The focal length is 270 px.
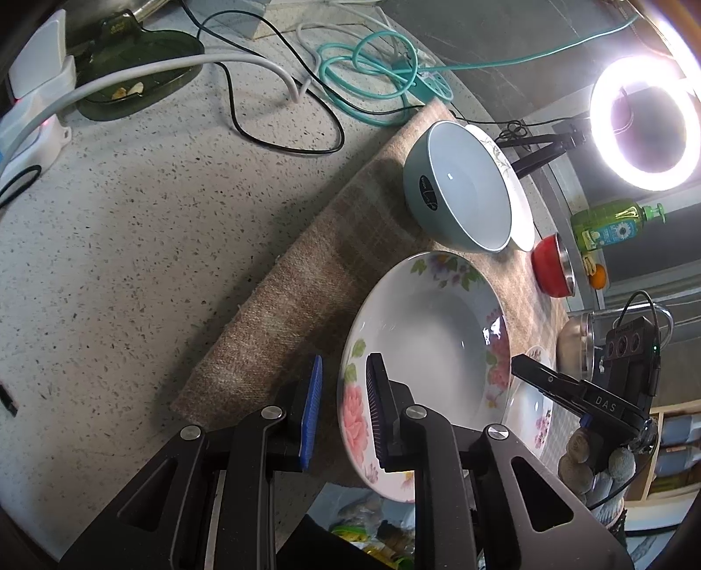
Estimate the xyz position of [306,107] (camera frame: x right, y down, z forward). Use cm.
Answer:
(-3.8, -17.8, 21.6)

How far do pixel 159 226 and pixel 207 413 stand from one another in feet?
0.384

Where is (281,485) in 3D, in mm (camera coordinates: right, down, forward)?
(-45, 135, 148)

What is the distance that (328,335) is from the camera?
16.0 cm

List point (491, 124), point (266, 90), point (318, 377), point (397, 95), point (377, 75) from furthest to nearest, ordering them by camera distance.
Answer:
point (491, 124) > point (377, 75) > point (397, 95) > point (266, 90) > point (318, 377)

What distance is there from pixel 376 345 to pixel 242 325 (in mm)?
80

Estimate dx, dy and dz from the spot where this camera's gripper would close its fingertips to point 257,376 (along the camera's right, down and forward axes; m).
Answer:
(-0.047, 0.011, 0.003)

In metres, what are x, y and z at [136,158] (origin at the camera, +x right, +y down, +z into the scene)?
(-0.149, -0.095, 0.132)

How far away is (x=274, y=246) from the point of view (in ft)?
0.589

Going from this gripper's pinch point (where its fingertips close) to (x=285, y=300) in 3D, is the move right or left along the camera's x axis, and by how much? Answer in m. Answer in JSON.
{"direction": "left", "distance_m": 0.033}

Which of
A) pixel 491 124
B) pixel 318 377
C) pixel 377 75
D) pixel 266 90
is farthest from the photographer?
pixel 491 124

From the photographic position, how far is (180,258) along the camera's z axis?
14.5 centimetres

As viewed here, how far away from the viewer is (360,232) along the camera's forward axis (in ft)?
0.592

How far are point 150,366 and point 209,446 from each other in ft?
0.310

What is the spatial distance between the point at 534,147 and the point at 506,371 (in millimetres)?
455

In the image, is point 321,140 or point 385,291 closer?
point 385,291

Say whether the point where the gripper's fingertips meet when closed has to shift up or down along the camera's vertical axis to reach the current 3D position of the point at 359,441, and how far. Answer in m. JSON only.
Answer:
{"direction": "down", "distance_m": 0.045}

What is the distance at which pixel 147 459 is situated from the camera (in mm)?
108

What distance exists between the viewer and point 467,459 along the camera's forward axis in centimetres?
6.4

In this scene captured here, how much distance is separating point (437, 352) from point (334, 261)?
0.358 feet

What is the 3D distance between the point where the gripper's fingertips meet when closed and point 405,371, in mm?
70

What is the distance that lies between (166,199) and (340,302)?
13.6 cm

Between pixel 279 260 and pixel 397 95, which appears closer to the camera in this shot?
pixel 279 260

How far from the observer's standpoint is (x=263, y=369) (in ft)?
0.444

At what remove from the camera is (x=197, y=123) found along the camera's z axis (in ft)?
0.520

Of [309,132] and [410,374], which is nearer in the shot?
[410,374]

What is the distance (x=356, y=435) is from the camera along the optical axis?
0.127m
